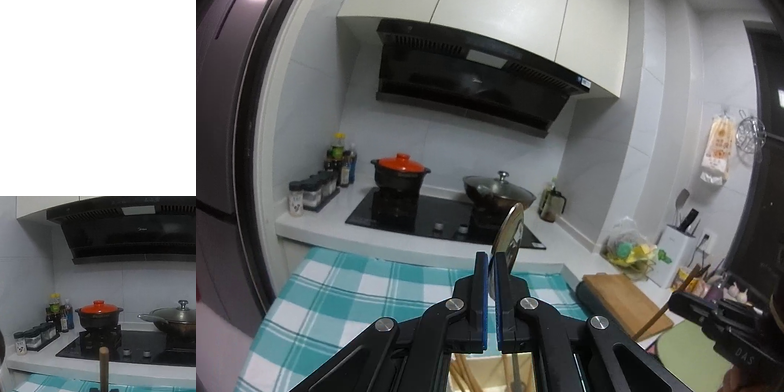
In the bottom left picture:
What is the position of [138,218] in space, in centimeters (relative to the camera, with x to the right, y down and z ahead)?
(20.1, -39.9, 97.0)

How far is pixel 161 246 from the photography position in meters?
1.052

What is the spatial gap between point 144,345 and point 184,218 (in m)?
0.681

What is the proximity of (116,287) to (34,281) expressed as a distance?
0.509 meters

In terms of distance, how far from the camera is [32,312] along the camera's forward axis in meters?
1.122

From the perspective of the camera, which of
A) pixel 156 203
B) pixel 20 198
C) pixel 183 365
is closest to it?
pixel 183 365

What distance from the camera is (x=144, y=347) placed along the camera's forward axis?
0.907 metres

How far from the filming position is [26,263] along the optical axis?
1.100m

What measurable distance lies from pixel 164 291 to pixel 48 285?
2.450 ft

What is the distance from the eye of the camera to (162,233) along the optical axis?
97.9 cm

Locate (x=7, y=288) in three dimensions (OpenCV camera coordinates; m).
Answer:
(-0.454, -0.045, 0.934)

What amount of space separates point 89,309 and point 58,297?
38.2 centimetres

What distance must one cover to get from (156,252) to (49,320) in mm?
763

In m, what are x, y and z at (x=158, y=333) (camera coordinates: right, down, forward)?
(0.351, 0.221, 1.096)

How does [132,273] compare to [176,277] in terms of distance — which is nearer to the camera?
[176,277]

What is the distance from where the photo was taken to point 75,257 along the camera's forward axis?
3.990ft

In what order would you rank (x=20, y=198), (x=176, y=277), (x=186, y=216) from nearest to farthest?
(x=186, y=216), (x=20, y=198), (x=176, y=277)

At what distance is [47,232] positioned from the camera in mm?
1299

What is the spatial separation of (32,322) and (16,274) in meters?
0.297

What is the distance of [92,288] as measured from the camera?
51.76 inches

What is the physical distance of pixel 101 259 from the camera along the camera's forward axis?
1190 mm

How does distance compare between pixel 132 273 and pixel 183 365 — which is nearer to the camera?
pixel 183 365

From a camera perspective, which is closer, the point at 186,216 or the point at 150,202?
the point at 150,202
